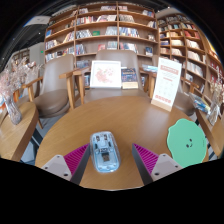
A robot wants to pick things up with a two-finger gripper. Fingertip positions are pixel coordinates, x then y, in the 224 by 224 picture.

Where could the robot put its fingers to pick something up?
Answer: [[86, 156], [121, 151]]

